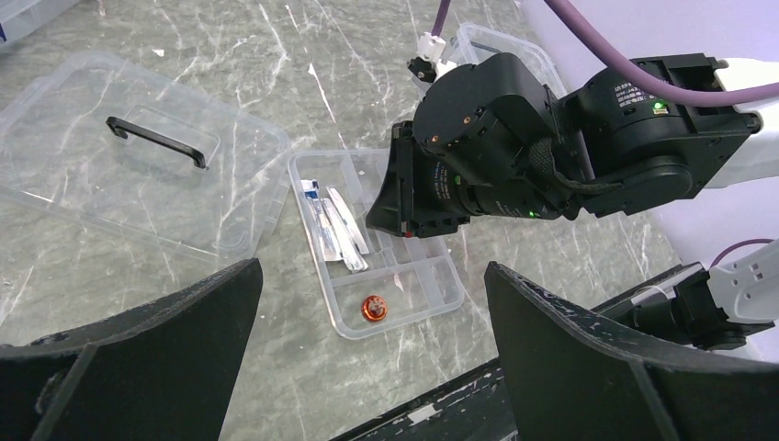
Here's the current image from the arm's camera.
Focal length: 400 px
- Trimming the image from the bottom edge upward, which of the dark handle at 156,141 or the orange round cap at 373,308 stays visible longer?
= the dark handle
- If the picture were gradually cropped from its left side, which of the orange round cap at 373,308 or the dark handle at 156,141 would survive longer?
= the orange round cap
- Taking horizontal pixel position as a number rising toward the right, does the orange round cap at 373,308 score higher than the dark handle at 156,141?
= yes
